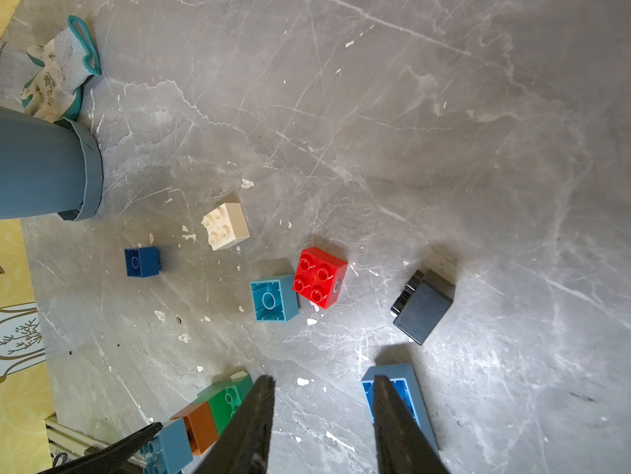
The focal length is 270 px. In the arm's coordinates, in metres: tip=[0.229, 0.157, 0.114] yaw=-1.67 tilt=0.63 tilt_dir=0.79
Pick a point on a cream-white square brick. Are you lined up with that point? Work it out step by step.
Cream-white square brick: pixel (226, 226)
Spot straight below the gripper: (394, 302)
Error right in the picture ≈ -0.141 m
Error up in the picture ≈ 0.047 m
Picture right, in the arm's axes = (cos(yaw), sin(yaw)) = (cos(-1.67), sin(-1.67)) = (-0.099, -0.995)
Picture up, in the arm's axes = (-sin(yaw), cos(yaw)) = (0.995, -0.099)
Move = error right · picture right + error up · picture up = -0.141 · (-0.099, -0.995) + 0.047 · (0.995, -0.099) = (0.061, 0.136) m
Target = tip + move = (0.229, 0.157) + (0.061, 0.136) = (0.290, 0.293) m
Distance to move = √(0.061² + 0.136²) = 0.149 m
Lined up (within 0.02 m)? 0.149 ≥ 0.02, so no
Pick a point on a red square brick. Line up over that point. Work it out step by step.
Red square brick: pixel (319, 276)
Spot straight below the gripper: (394, 302)
Error right in the picture ≈ -0.049 m
Error up in the picture ≈ 0.016 m
Picture right, in the arm's axes = (cos(yaw), sin(yaw)) = (cos(-1.67), sin(-1.67)) = (-0.099, -0.995)
Picture up, in the arm's axes = (-sin(yaw), cos(yaw)) = (0.995, -0.099)
Move = error right · picture right + error up · picture up = -0.049 · (-0.099, -0.995) + 0.016 · (0.995, -0.099) = (0.021, 0.047) m
Target = tip + move = (0.229, 0.157) + (0.021, 0.047) = (0.250, 0.204) m
Distance to move = √(0.021² + 0.047²) = 0.051 m
Lined up before moving (within 0.02 m)? 0.051 ≥ 0.02, so no
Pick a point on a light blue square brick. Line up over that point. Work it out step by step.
Light blue square brick: pixel (274, 298)
Spot straight below the gripper: (394, 302)
Error right in the picture ≈ -0.090 m
Error up in the picture ≈ -0.005 m
Picture right, in the arm's axes = (cos(yaw), sin(yaw)) = (cos(-1.67), sin(-1.67)) = (-0.099, -0.995)
Picture up, in the arm's axes = (-sin(yaw), cos(yaw)) = (0.995, -0.099)
Move = error right · picture right + error up · picture up = -0.090 · (-0.099, -0.995) + (-0.005) · (0.995, -0.099) = (0.004, 0.090) m
Target = tip + move = (0.229, 0.157) + (0.004, 0.090) = (0.233, 0.247) m
Distance to move = √(0.004² + 0.090²) = 0.090 m
Lined up before moving (within 0.02 m)? 0.090 ≥ 0.02, so no
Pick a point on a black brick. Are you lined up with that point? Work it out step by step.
Black brick: pixel (424, 306)
Spot straight below the gripper: (394, 302)
Error right in the picture ≈ 0.024 m
Error up in the picture ≈ 0.010 m
Picture right, in the arm's axes = (cos(yaw), sin(yaw)) = (cos(-1.67), sin(-1.67)) = (-0.099, -0.995)
Picture up, in the arm's axes = (-sin(yaw), cos(yaw)) = (0.995, -0.099)
Move = error right · picture right + error up · picture up = 0.024 · (-0.099, -0.995) + 0.010 · (0.995, -0.099) = (0.008, -0.025) m
Target = tip + move = (0.229, 0.157) + (0.008, -0.025) = (0.237, 0.132) m
Distance to move = √(0.008² + (-0.025)²) = 0.026 m
Lined up (within 0.02 m)? 0.026 ≥ 0.02, so no
